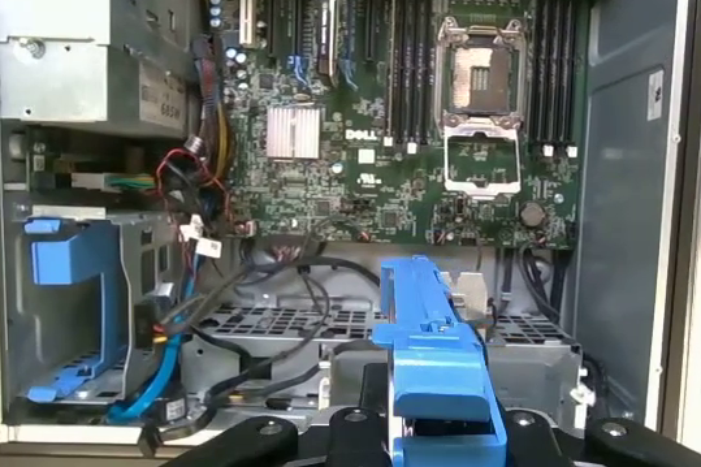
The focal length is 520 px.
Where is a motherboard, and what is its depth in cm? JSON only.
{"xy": [405, 43], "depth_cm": 43.8}
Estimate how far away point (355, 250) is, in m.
0.469
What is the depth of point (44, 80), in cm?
29.8
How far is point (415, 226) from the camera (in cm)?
45.6
